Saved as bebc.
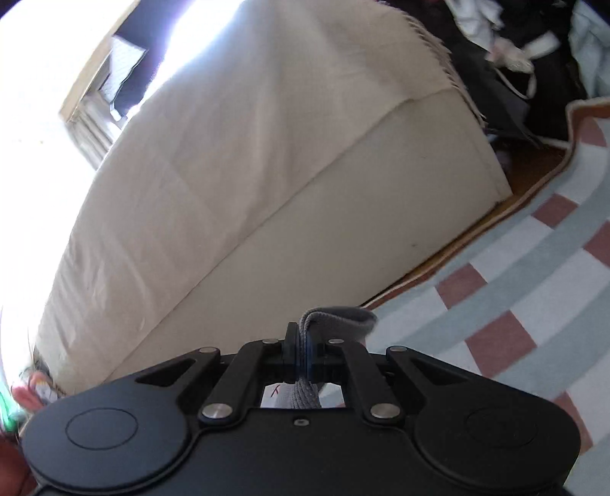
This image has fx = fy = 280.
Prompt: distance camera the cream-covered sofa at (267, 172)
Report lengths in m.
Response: 0.417

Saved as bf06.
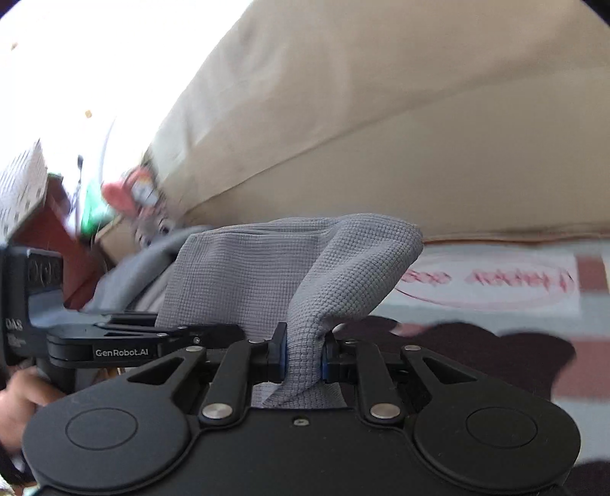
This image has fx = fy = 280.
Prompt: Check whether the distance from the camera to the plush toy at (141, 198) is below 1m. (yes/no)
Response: Yes

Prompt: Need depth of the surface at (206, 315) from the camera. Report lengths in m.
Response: 0.170

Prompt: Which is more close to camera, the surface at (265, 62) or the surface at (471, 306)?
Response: surface at (471, 306)

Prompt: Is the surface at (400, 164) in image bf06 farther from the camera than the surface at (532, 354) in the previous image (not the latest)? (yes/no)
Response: Yes

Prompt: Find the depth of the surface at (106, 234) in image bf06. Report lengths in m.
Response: 0.952

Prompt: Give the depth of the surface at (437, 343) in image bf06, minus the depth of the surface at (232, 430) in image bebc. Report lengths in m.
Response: 0.246

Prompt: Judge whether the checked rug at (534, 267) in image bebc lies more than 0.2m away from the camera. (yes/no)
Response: Yes

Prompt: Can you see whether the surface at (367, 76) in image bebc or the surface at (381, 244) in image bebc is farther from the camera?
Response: surface at (381, 244) in image bebc

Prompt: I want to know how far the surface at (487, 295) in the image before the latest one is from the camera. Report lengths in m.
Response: 0.321

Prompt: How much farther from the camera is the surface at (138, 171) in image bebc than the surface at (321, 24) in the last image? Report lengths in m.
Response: 0.119

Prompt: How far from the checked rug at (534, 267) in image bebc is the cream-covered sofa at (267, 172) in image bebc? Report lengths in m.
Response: 0.412

